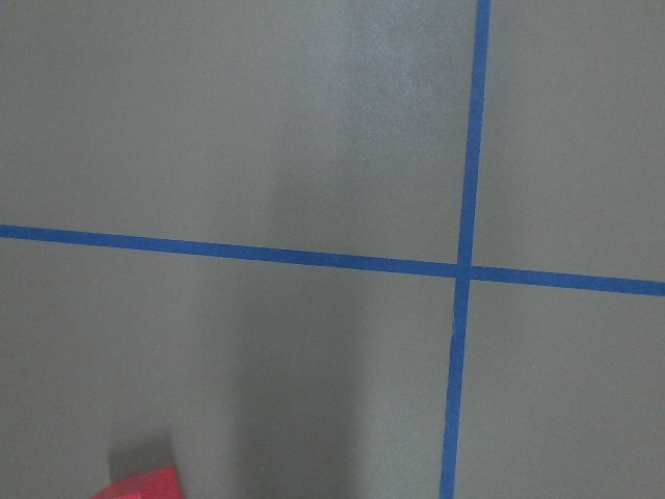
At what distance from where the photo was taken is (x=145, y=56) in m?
0.383

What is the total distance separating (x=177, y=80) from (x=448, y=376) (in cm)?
30.8

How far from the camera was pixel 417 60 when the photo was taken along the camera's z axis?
0.364 m

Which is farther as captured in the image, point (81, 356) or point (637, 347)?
point (81, 356)

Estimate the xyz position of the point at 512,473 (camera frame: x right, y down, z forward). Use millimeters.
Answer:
(128, 160, 339)

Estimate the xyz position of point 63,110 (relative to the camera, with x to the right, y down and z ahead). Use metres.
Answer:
(-0.217, -0.111, 0.386)

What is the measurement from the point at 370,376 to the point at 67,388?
9.18 inches

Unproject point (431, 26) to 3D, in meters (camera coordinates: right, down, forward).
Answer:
(0.075, -0.169, 0.365)

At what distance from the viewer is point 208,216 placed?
0.370 m

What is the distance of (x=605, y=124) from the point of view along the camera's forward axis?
13.77 inches

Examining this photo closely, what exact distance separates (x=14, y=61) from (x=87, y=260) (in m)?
0.179

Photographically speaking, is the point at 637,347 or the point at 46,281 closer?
the point at 637,347

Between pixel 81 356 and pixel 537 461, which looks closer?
pixel 537 461

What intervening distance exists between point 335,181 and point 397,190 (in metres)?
0.047

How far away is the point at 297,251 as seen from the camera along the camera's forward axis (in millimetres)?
362

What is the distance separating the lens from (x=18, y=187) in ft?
1.260

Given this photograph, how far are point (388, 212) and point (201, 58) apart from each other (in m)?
0.192

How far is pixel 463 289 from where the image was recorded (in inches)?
13.78

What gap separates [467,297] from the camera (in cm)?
35.0

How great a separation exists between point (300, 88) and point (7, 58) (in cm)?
24.7

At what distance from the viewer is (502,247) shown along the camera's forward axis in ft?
1.148
